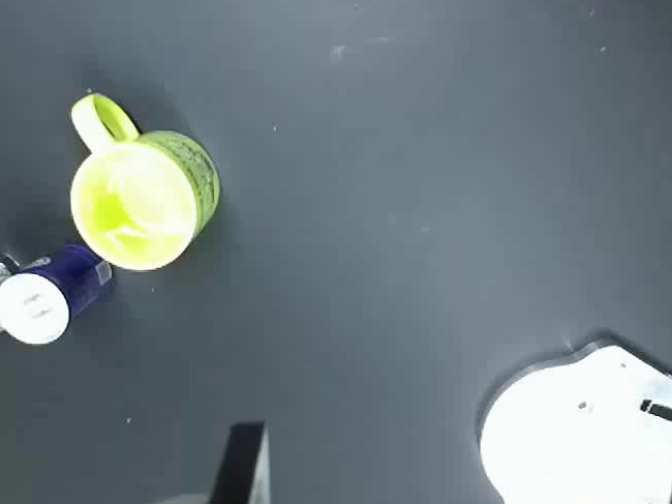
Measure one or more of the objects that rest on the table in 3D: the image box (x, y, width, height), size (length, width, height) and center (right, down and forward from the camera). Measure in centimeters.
1. yellow-green mug: [70, 94, 149, 176], [11.1, 9.2, 9.8], [-13.1, -5.3, 56.7] cm

